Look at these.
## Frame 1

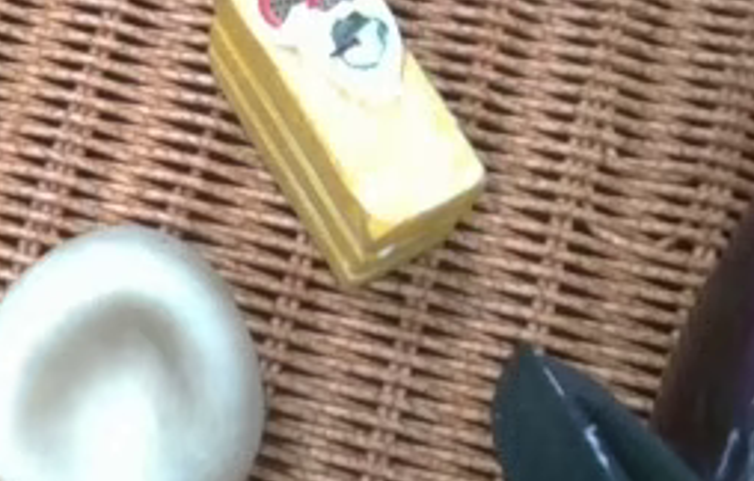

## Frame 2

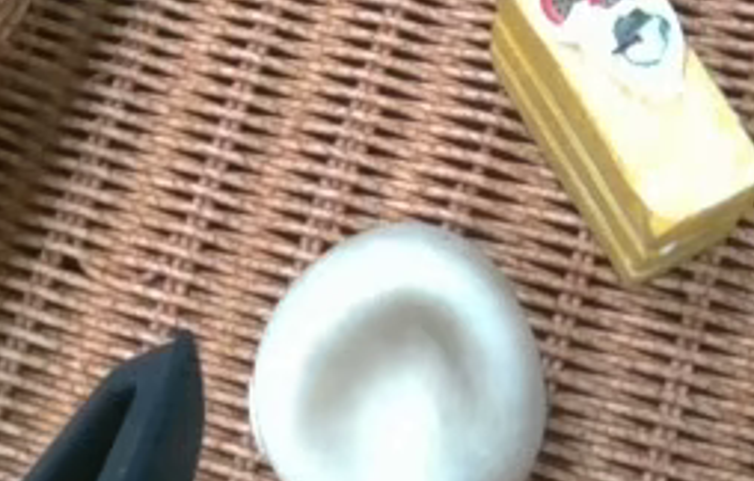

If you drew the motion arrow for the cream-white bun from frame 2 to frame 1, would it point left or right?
left
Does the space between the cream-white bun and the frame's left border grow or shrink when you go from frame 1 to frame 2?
grow
